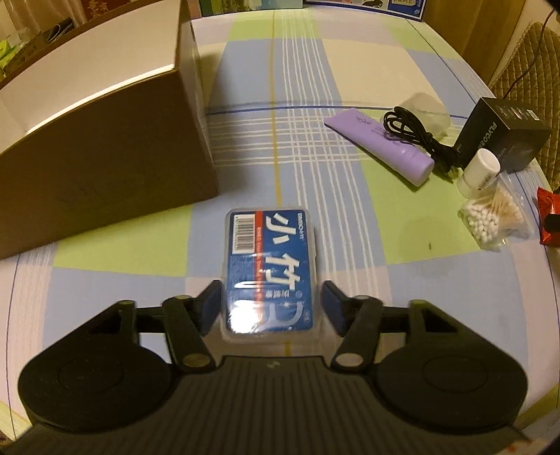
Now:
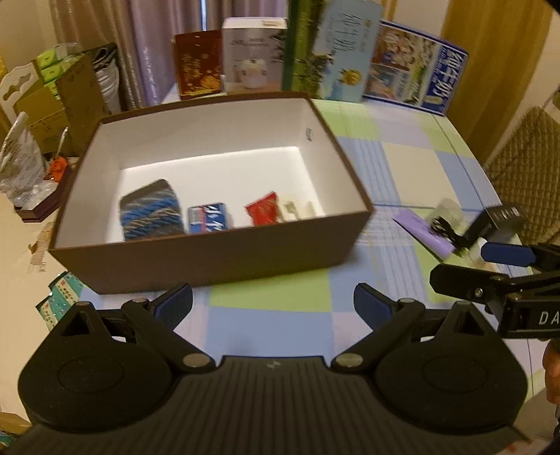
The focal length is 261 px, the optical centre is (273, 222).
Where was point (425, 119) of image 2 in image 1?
[393, 21]
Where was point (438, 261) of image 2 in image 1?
[407, 187]
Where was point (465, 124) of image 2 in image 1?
[454, 40]
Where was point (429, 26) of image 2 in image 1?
out of view
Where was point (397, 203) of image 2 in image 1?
[335, 104]
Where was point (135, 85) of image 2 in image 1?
hidden
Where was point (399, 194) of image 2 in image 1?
[340, 92]
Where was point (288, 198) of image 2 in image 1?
hidden
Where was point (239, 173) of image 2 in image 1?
hidden
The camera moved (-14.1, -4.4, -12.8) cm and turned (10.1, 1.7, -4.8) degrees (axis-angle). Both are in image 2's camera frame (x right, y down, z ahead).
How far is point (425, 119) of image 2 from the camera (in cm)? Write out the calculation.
Same point in image 1: (393, 21)
Lens distortion: too large to triangulate
Depth ≈ 58.0 cm
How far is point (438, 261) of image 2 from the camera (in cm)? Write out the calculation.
Same point in image 1: (407, 187)
Lens distortion: too large to triangulate
Depth ≈ 33.9 cm
